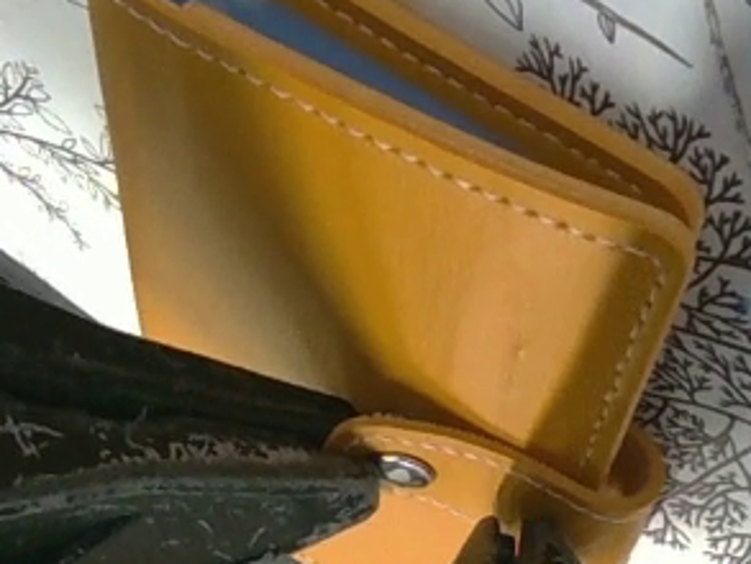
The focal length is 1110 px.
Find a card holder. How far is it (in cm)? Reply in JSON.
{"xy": [413, 239], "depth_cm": 11.8}
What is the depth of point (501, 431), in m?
0.13
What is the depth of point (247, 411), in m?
0.13
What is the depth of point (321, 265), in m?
0.13
